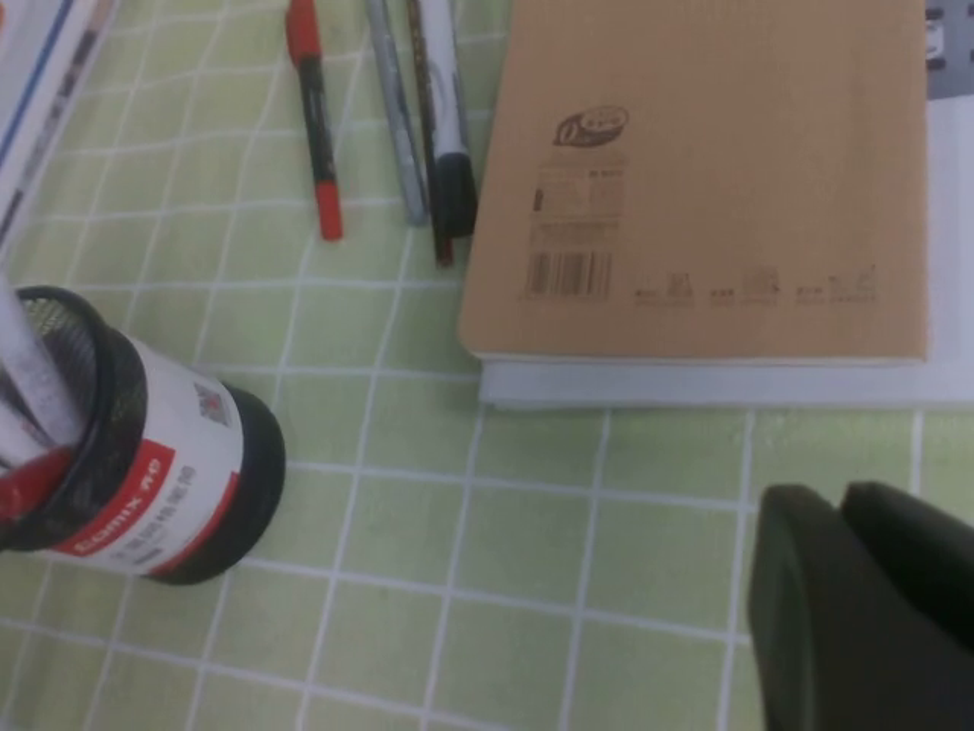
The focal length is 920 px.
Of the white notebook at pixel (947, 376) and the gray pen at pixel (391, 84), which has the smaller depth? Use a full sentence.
Comparing how far the white notebook at pixel (947, 376) and the gray pen at pixel (391, 84) are from the camera, the nearer is the white notebook.
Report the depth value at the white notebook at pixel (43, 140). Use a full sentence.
Seen from the camera, the white notebook at pixel (43, 140) lies at a depth of 50.7 centimeters.
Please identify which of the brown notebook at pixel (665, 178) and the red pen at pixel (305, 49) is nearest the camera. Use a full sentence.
Of the red pen at pixel (305, 49) and the brown notebook at pixel (665, 178), the one nearer the lens is the brown notebook.
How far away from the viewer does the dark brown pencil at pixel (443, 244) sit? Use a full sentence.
From the viewpoint of this photo, the dark brown pencil at pixel (443, 244) is 36.9 centimeters away.
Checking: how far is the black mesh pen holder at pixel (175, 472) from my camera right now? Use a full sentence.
The black mesh pen holder at pixel (175, 472) is at a depth of 31.3 centimeters.
